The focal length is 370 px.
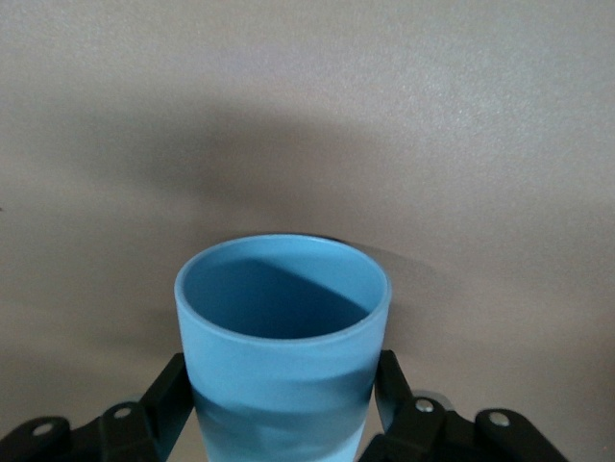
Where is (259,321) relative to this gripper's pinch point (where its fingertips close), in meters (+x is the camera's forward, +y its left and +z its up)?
(0.004, 0.012, 0.019)

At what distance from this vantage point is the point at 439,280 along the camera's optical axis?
0.154 m

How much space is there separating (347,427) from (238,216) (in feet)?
0.293

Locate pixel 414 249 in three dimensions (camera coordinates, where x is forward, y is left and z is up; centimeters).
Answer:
(15.1, -4.3, -0.7)

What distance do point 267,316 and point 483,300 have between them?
0.093 m

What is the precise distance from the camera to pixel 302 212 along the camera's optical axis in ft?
0.493

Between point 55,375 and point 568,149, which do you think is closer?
point 568,149

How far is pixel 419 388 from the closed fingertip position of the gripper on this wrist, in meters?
0.066

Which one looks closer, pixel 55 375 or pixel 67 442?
pixel 67 442

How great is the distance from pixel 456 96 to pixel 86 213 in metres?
0.157

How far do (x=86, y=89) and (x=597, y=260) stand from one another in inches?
8.35

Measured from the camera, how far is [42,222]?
0.162 m

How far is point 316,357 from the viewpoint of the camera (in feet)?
0.359

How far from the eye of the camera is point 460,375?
17.1cm

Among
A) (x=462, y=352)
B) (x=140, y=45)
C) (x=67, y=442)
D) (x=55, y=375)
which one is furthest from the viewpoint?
(x=55, y=375)

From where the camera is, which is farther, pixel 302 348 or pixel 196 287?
pixel 196 287

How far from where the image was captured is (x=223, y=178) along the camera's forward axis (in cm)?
14.8

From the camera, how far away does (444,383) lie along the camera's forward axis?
6.82 inches

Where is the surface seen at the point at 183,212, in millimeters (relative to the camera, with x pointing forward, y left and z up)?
(153, 52, 8)

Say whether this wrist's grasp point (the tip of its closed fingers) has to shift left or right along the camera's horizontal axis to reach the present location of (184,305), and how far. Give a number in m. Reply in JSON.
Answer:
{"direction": "left", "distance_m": 0.029}

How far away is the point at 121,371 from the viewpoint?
0.184 meters

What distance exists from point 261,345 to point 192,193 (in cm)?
7.3

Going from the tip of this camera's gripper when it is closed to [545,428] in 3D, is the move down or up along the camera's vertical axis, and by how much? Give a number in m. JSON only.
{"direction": "down", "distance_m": 0.035}

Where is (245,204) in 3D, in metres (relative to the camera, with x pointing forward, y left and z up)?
(0.151, 0.026, 0.011)

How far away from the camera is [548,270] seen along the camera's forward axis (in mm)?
149

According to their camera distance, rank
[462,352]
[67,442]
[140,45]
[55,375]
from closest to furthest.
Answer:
[67,442]
[140,45]
[462,352]
[55,375]

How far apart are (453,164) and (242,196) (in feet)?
0.271
